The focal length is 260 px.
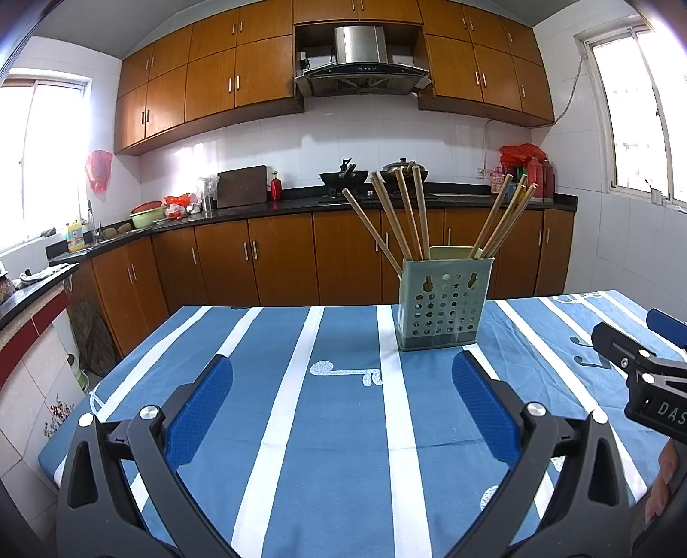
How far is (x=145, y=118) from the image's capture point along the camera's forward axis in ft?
4.407

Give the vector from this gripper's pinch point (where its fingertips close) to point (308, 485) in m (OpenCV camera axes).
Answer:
(-0.031, 0.155, 0.057)

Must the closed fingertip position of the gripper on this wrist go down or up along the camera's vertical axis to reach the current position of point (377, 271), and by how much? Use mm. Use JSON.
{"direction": "up", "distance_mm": 80}

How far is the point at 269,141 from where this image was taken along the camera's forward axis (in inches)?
71.24

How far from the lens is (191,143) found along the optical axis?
1.784 m

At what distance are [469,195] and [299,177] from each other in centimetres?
136.6

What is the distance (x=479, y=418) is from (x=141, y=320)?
1.865 meters

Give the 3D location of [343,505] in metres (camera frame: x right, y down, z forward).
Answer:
(0.000, 0.195, 0.165)

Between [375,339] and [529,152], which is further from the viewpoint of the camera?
[529,152]

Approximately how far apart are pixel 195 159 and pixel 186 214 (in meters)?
0.499

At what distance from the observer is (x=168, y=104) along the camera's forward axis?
4.350 feet

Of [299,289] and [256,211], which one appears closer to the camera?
[256,211]

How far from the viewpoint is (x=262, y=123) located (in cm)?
176.1

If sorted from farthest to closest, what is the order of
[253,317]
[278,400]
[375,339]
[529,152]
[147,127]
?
[529,152], [147,127], [253,317], [375,339], [278,400]

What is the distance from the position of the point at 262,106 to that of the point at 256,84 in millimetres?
170

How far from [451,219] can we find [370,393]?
1.391m

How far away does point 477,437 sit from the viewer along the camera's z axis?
8.57 inches

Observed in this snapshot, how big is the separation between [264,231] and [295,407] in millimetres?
1321

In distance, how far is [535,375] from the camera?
0.936 ft

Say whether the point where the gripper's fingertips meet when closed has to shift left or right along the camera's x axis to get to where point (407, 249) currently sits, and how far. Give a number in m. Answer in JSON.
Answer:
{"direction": "right", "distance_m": 0.082}

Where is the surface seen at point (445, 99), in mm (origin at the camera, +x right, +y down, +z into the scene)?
(709, -1243, 1432)

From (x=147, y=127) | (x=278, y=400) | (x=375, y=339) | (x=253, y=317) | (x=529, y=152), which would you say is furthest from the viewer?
(x=529, y=152)

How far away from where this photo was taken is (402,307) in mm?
382

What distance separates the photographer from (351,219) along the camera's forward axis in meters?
1.458

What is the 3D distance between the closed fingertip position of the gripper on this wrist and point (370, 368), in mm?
245

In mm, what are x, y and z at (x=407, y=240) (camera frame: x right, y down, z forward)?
(376, -225, 1501)

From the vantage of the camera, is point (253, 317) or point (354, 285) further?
point (354, 285)
